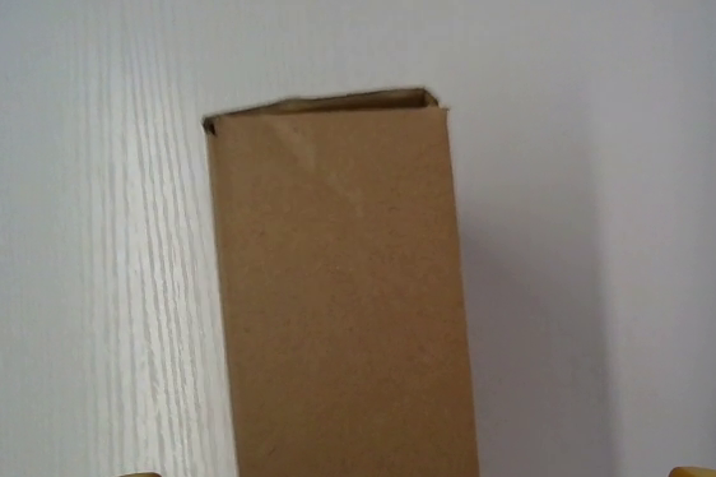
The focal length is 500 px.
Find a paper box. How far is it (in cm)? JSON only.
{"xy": [344, 370], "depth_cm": 8.4}
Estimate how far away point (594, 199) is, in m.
0.19
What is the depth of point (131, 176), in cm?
18.3
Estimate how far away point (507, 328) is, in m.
0.19
